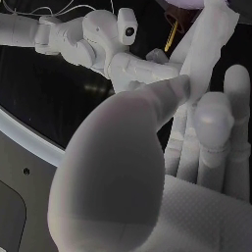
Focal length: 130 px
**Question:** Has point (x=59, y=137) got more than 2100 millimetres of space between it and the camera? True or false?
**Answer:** False.

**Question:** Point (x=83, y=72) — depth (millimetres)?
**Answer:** 1140 millimetres.

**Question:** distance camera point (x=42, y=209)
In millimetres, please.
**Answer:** 1081 millimetres.

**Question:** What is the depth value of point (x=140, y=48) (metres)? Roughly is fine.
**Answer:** 1.07 metres.

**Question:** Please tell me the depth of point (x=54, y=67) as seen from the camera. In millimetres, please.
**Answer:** 1120 millimetres.

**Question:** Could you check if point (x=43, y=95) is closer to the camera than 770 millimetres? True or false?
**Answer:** False.

